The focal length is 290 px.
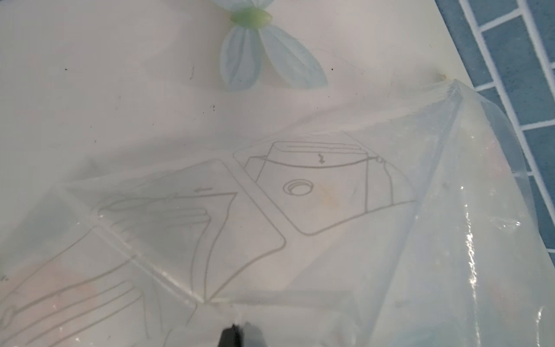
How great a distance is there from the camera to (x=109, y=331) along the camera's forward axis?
130 millimetres

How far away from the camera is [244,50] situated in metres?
0.183

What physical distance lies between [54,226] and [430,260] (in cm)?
29.4

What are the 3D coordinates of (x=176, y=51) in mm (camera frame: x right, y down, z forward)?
(-59, -65, 158)

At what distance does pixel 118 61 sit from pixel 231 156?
78mm

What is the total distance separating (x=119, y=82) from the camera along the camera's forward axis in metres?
0.140

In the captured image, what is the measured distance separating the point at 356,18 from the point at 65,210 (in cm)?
24.6

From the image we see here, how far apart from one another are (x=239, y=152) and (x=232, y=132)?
0.041 feet

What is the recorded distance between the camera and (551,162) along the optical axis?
369 mm

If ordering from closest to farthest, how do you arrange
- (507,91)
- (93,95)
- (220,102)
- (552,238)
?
(93,95) → (220,102) → (507,91) → (552,238)

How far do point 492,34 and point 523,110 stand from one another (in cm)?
8.8

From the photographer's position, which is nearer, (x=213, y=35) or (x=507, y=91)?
(x=213, y=35)

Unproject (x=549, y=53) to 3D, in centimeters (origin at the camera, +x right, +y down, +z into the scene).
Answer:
(25.6, -10.9, 30.7)

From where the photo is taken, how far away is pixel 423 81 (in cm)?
30.0

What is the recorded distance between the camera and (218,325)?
158mm

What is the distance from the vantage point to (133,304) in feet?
0.447

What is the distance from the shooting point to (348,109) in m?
0.233

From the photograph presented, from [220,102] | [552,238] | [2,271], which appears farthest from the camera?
[552,238]

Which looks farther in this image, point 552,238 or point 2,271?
point 552,238

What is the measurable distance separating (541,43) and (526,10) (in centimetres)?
3.5

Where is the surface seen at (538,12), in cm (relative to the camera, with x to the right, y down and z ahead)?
(23.7, -14.0, 29.2)

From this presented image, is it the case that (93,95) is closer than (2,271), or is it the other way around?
(2,271)

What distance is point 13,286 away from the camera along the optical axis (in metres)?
0.110
